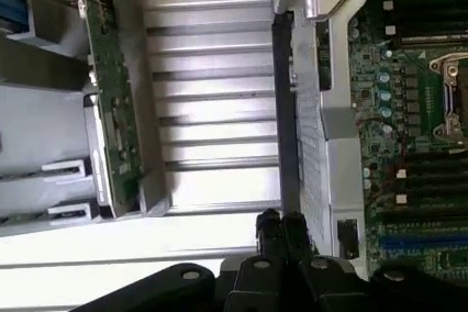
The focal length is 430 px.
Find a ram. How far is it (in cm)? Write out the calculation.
Position in the image: (114, 110)
Edge pixels: (94, 0), (124, 213)
Span in the image = √((124 - 94)² + (213 - 0)²) = 215 px
True span ≈ 15.7 cm
Distance = focal length · true span / span in the image = 430 · 15.7 / 215 = 31.4 cm
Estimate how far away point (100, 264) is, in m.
0.381
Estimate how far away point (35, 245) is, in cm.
38.0
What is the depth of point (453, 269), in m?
0.362
